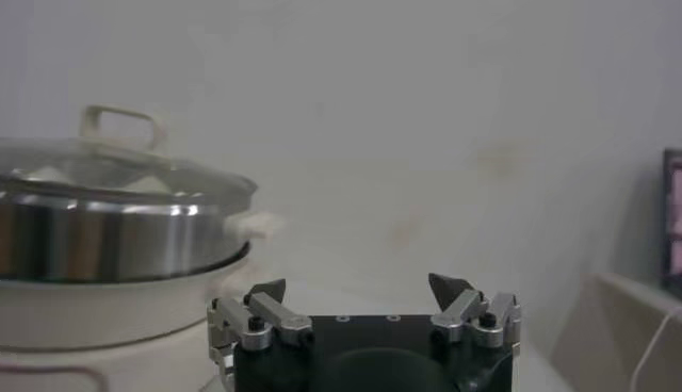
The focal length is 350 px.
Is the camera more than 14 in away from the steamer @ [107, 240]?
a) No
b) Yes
a
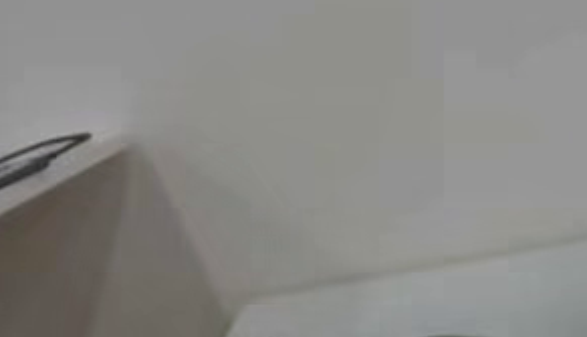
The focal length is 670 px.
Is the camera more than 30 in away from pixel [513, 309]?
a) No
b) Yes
a
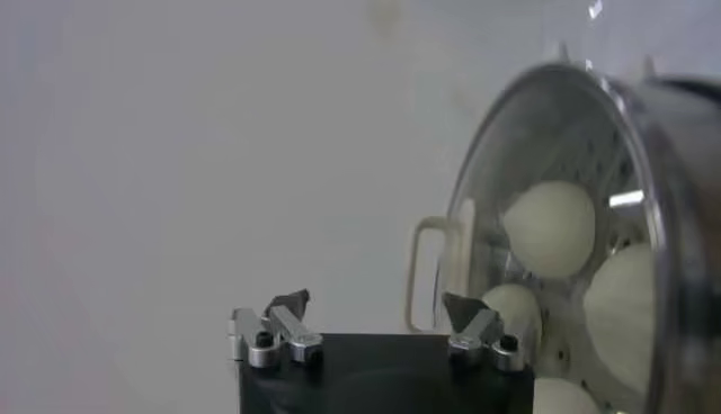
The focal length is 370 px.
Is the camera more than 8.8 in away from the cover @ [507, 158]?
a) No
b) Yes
b
